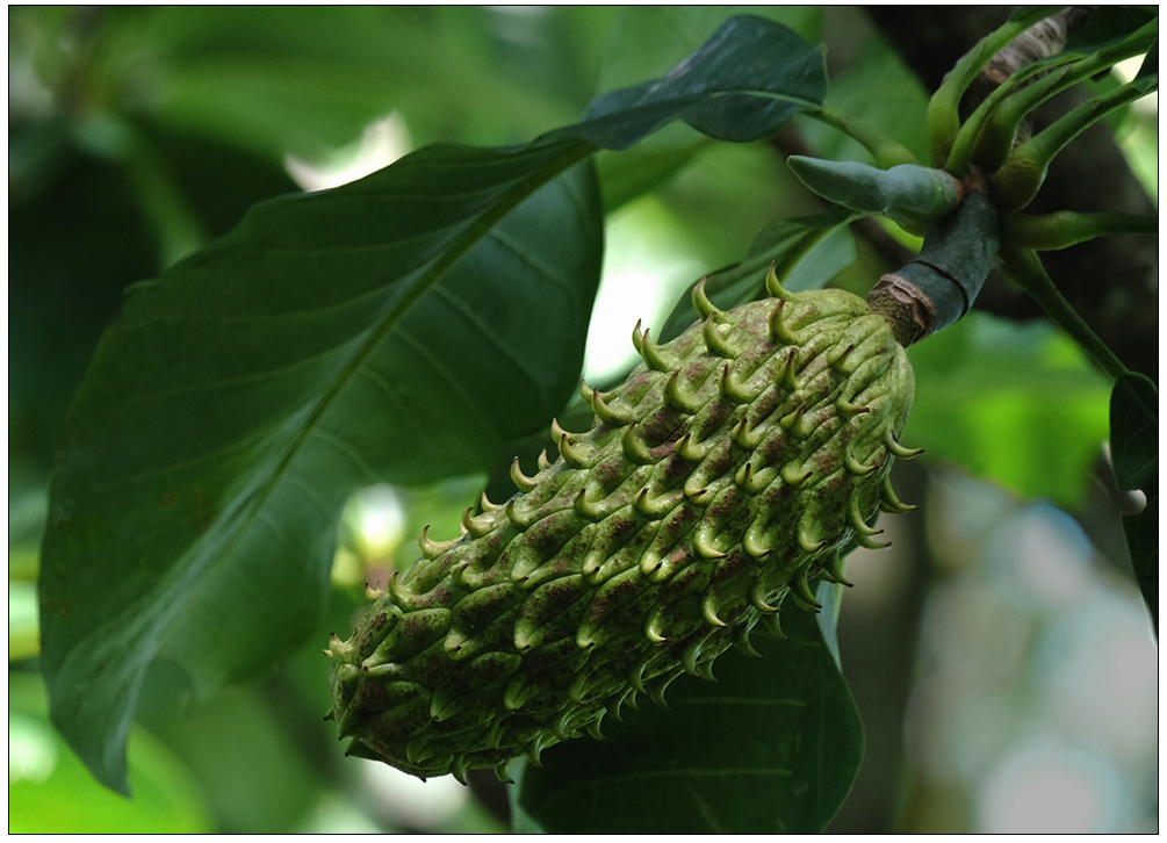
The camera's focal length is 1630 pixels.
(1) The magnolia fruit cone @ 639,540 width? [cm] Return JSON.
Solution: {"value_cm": 4.3}
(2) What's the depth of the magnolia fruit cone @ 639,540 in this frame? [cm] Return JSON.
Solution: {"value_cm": 24.8}
